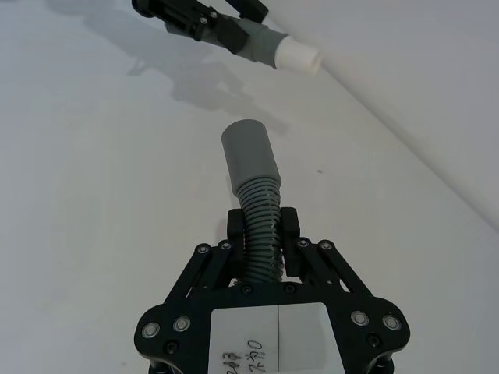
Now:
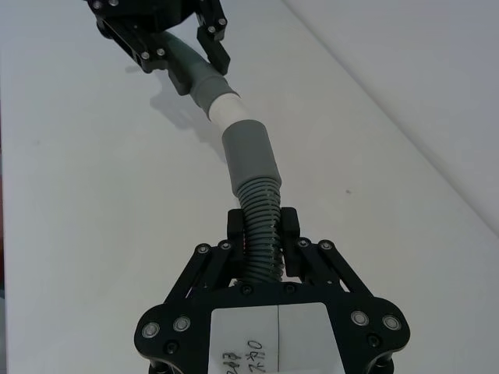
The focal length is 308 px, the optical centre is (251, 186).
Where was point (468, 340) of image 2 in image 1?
[441, 303]
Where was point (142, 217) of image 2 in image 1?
[103, 211]
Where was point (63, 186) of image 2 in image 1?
[13, 185]
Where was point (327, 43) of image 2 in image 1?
[287, 28]
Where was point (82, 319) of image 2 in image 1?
[41, 323]
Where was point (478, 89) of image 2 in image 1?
[433, 62]
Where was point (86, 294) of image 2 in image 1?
[44, 296]
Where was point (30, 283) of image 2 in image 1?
out of view
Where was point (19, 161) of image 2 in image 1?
out of view
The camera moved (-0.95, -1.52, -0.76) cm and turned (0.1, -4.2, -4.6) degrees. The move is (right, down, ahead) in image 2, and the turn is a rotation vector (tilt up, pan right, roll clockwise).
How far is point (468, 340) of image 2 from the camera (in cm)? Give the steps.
In image 1: (441, 303)
Lens distortion: small
Corrected for the turn = (441, 303) rotated by (-0.1, 4.2, 4.6) degrees = (463, 326)
Shift in y = 326 − 340 = -14 px
Pixels from centre = 326 − 186 = 140 px
Depth = (focal length × move down − pixels from centre × move ahead) ÷ shift = (308 × (-1.52) − 140 × (-0.76)) ÷ (-14) = (-468.16 − (-106.4)) ÷ (-14) = -361.76 ÷ (-14) = 25.8 cm
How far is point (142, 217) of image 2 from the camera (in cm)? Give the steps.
In image 1: (103, 211)
Lens distortion: small
Corrected for the turn = (103, 211) rotated by (-0.1, 4.2, 4.6) degrees = (128, 200)
Shift in y = 200 − 217 = -17 px
Pixels from centre = 200 − 186 = 14 px
Depth = (focal length × move down − pixels from centre × move ahead) ÷ shift = (308 × (-1.52) − 14 × (-0.76)) ÷ (-17) = (-468.16 − (-10.64)) ÷ (-17) = -457.52 ÷ (-17) = 26.9 cm
